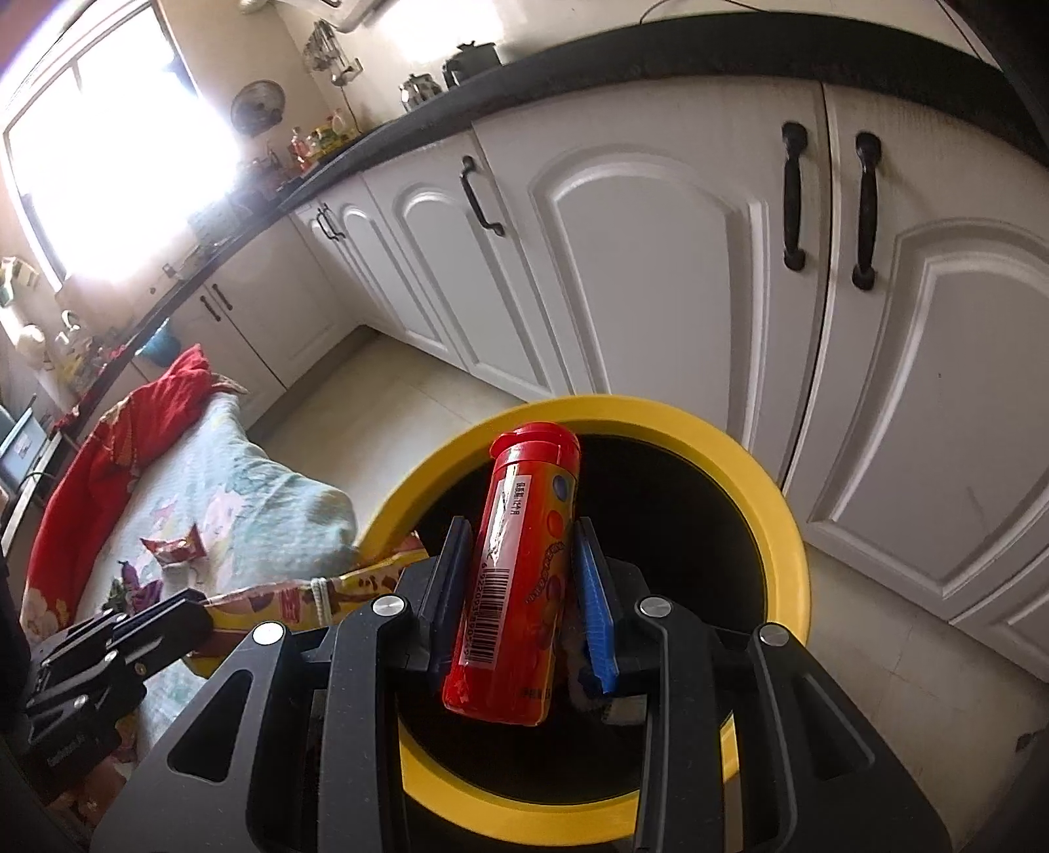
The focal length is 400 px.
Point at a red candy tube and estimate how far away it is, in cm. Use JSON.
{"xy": [518, 578], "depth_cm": 10.1}
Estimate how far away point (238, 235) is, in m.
1.101
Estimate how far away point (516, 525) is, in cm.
10.9
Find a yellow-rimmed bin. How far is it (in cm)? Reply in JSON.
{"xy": [791, 558], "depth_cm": 15.7}
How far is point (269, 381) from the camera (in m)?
1.419
